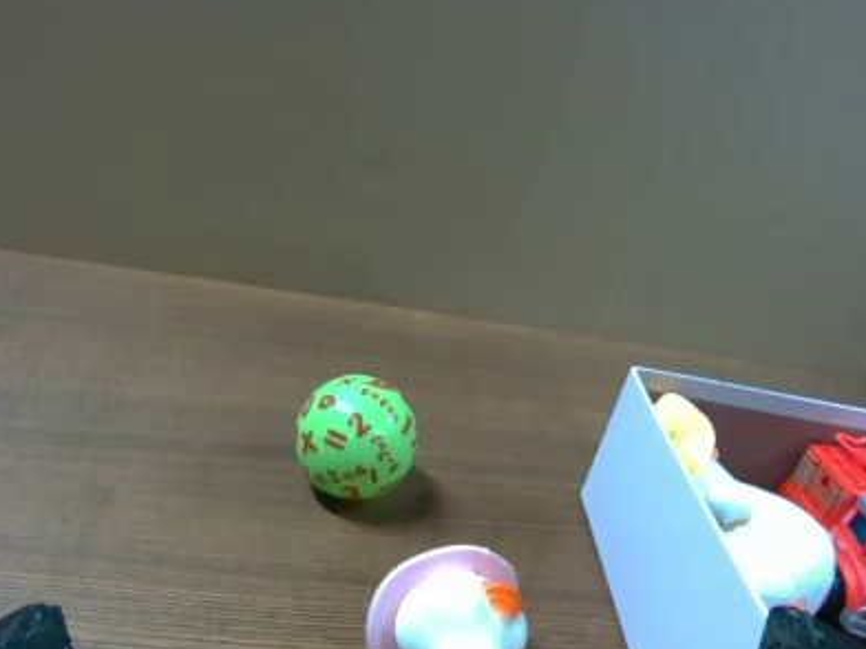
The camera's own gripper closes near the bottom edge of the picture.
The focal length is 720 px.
gripper tip distance to the green ball (cm)	25.9
